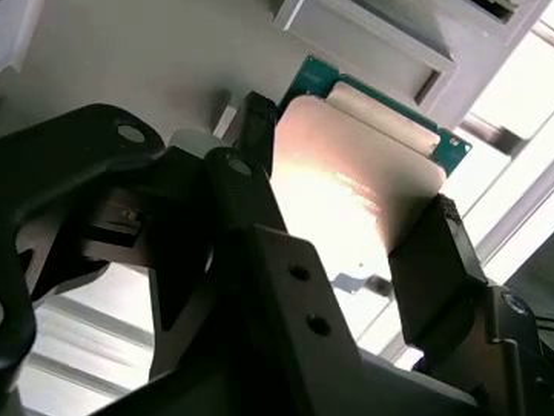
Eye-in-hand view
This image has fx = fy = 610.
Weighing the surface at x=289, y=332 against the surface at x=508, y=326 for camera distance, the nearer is the surface at x=289, y=332.
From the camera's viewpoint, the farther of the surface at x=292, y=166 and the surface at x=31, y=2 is the surface at x=31, y=2.
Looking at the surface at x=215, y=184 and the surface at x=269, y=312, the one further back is the surface at x=215, y=184.
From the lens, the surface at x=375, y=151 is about 14.4 centimeters away.
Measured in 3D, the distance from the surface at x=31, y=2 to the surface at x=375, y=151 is 12.2 centimeters.
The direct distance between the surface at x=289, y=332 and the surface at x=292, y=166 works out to 7.3 centimeters.
